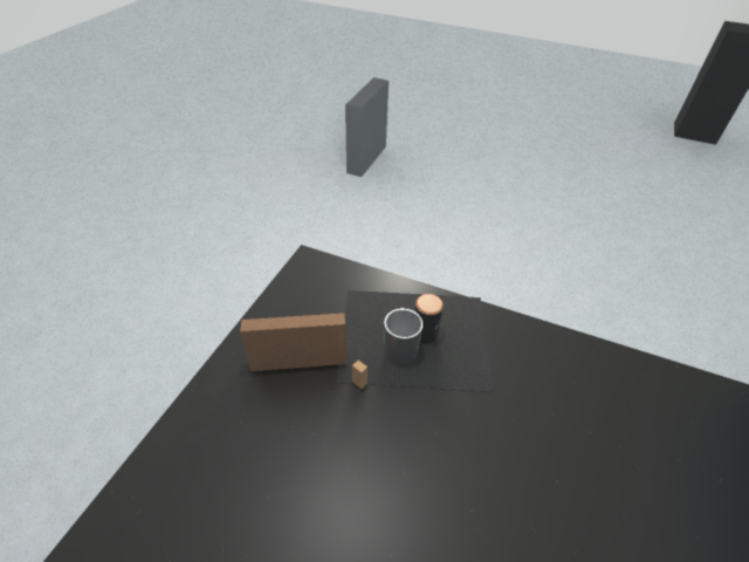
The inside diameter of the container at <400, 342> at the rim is 8 cm.
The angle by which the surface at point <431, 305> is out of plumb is 90 degrees.
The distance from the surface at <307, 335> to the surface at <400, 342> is 21 cm.
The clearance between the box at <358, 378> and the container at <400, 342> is 8 cm.
